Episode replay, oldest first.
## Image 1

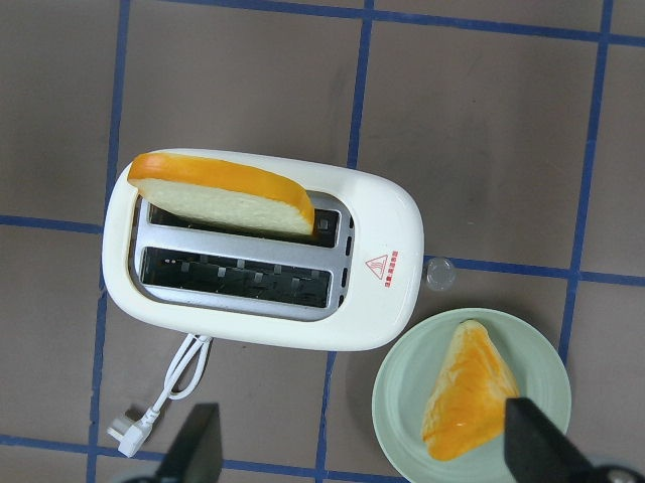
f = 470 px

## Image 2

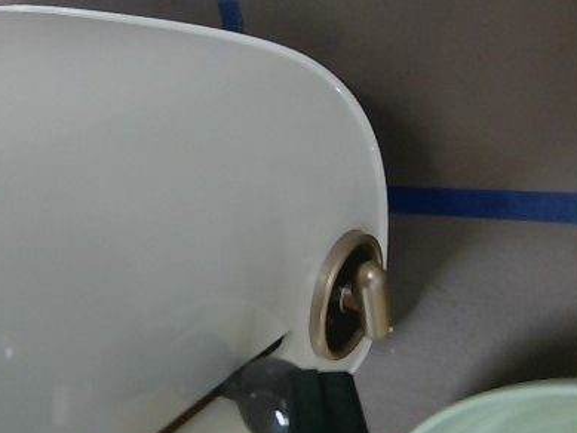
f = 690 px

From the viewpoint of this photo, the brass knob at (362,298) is 19.1 cm away.
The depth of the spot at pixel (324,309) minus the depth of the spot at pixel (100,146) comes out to 3.7 cm.
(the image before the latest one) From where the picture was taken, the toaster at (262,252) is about 32.2 cm away.
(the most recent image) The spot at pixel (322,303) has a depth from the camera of 18.7 cm.
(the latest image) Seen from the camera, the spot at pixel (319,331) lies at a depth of 18.7 cm.
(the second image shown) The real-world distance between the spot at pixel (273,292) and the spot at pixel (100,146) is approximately 5.7 cm.
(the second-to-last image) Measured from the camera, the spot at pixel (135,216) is 32.0 cm away.
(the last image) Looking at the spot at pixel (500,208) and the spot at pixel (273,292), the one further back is the spot at pixel (500,208).
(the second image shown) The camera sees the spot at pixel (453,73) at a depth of 21.0 cm.
